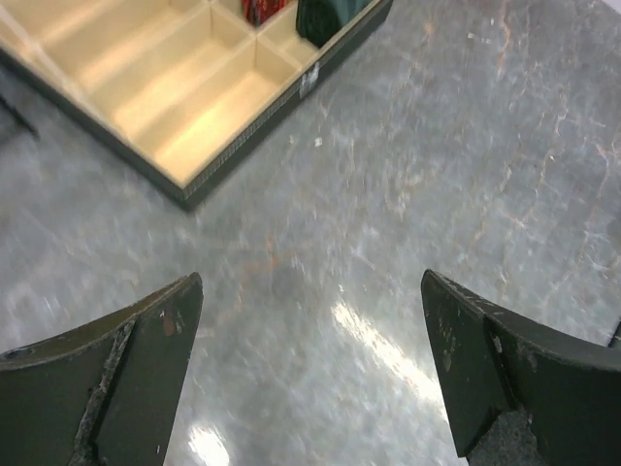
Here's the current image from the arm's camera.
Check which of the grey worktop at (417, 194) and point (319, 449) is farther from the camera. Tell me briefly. The grey worktop at (417, 194).
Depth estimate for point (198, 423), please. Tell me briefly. 11.6 in, roughly.
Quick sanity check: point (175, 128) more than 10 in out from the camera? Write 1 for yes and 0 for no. 1
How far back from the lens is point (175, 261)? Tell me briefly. 13.0 in, roughly.
